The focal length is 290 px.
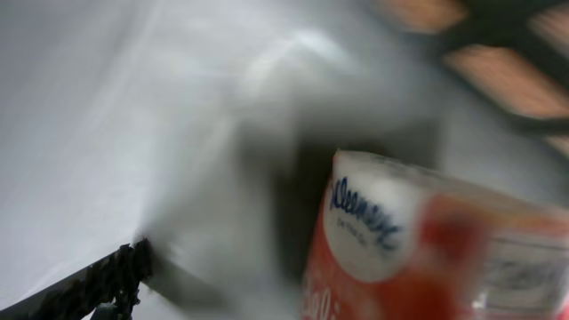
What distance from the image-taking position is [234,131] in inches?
3.97

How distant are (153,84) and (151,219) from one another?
0.048 m

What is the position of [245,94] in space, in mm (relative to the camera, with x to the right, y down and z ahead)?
(-14, -23, 99)

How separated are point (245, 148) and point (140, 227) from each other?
0.161 feet

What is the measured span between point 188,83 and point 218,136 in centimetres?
2.1

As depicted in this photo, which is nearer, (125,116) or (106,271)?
(106,271)

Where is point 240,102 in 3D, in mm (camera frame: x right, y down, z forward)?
(-16, -20, 100)

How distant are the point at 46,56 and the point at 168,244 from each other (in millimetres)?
77

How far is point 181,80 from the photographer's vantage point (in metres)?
0.098

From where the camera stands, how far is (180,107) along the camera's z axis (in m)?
0.100

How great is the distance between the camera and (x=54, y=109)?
0.099m

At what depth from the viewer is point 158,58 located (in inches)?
3.83

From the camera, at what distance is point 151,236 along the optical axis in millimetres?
106

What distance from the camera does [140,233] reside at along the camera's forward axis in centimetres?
10.6

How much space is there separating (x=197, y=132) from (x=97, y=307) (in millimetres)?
59

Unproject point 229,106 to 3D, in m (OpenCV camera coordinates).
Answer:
(-0.019, -0.019, 0.100)

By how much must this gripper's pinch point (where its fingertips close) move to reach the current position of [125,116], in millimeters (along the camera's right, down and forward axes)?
(-55, -49, 4)

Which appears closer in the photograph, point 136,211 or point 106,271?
point 106,271

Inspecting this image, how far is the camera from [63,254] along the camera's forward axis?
107 millimetres

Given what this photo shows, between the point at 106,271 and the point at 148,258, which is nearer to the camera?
the point at 106,271

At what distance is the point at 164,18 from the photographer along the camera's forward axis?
0.314ft

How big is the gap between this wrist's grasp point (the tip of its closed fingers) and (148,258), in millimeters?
52
